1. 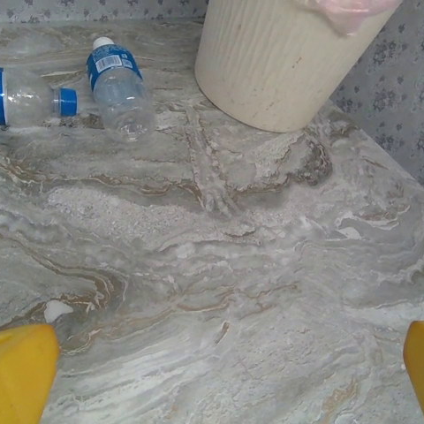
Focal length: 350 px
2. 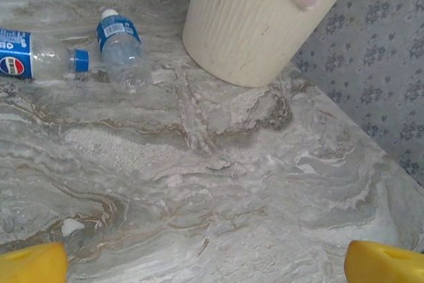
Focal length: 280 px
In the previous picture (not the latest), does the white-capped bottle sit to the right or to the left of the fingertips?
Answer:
Left
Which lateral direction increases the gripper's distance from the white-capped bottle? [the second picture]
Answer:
Right
